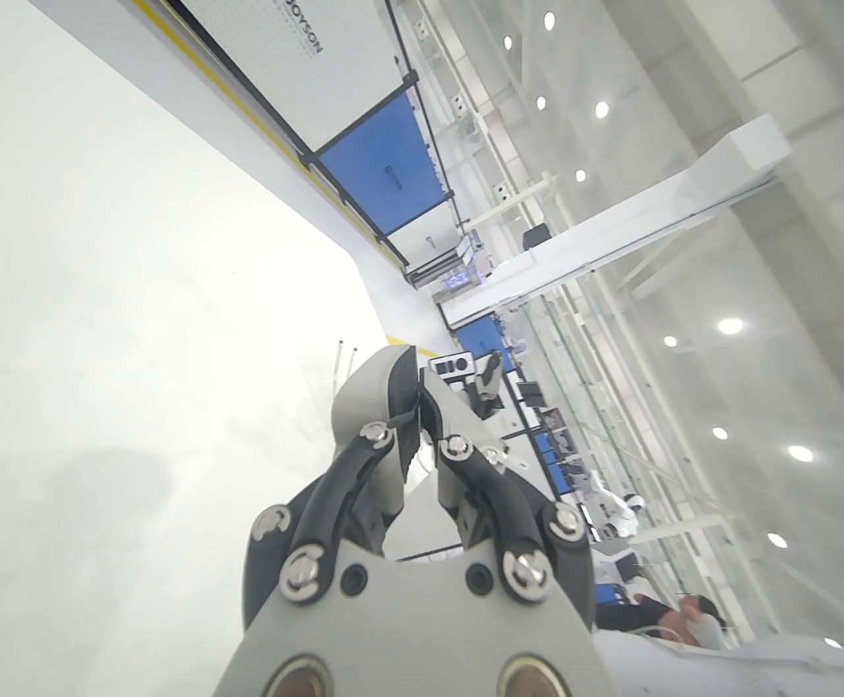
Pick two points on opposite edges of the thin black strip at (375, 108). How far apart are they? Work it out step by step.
True size ≈ 84.0 cm
Edges: (318, 157), (416, 74)
Size in pixels = √((416 − 318)² + (157 − 74)²) = 128 px
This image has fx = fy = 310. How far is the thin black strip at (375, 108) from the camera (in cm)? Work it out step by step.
Depth = focal length × true size ÷ size in pixels = 310 × 84.0 ÷ 128 = 203.4 cm
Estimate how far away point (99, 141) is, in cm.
26.4
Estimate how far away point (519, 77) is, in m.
4.082
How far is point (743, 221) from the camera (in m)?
2.226
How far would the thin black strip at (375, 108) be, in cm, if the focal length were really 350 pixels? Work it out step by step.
Depth = focal length × true size ÷ size in pixels = 350 × 84.0 ÷ 128 = 229.7 cm
